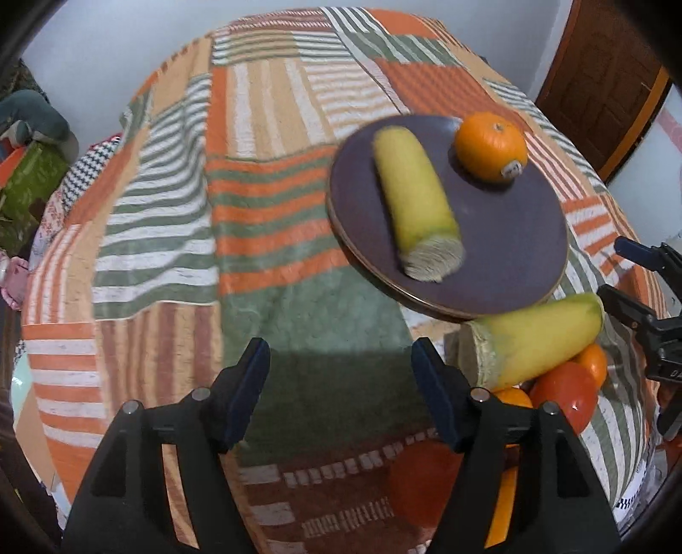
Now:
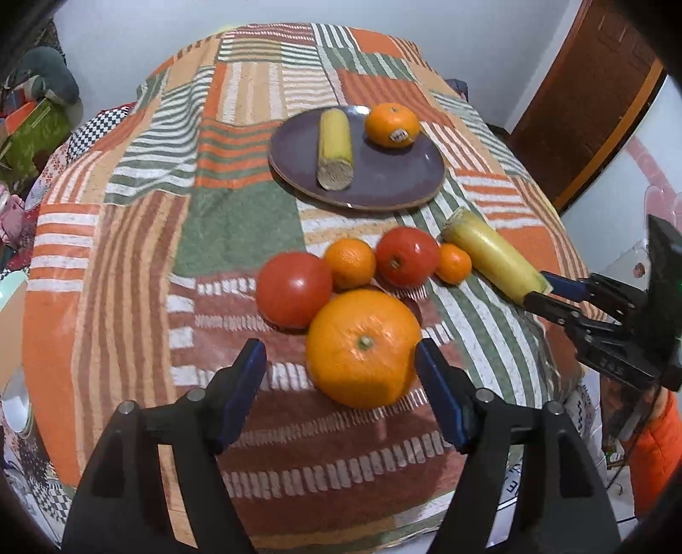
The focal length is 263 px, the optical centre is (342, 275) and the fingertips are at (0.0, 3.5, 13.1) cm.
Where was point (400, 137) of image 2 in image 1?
[513, 171]
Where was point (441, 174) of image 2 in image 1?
[564, 226]
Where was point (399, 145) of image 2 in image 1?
[505, 180]
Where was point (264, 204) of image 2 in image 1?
[348, 315]
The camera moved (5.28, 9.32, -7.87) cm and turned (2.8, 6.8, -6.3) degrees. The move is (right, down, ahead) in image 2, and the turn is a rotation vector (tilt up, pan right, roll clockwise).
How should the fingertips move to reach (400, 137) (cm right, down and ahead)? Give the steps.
In image 1: (513, 171)
Lens distortion: too large to triangulate
Estimated depth ~ 25.2 cm
Right of the camera ~ 6.3 cm
Down from the camera ~ -15.0 cm
Offset = (right, down, depth) - fingertips = (6.3, -15.0, 25.2) - (0.0, 3.5, 13.1) = (6.3, -18.5, 12.1) cm
Between the fingers? no
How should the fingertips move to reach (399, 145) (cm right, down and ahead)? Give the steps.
In image 1: (505, 180)
Lens distortion: too large to triangulate
Estimated depth ~ 26.4 cm
Right of the camera ~ 6.4 cm
Down from the camera ~ -14.5 cm
Offset = (right, down, depth) - fingertips = (6.4, -14.5, 26.4) - (0.0, 3.5, 13.1) = (6.4, -18.0, 13.3) cm
Between the fingers? no
